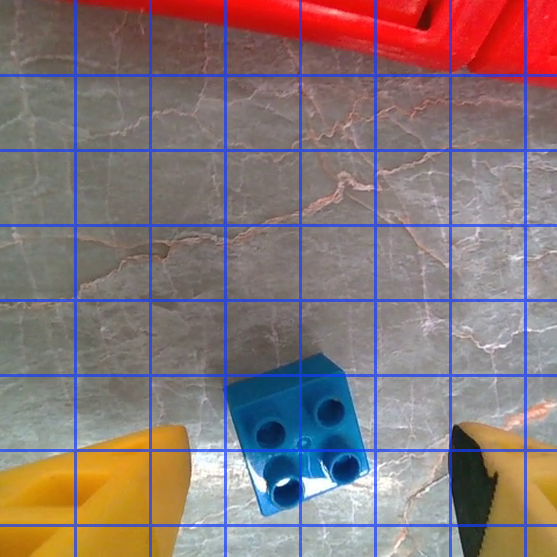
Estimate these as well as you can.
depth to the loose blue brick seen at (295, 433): 11.2 centimetres
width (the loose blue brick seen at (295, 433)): 3.0 centimetres
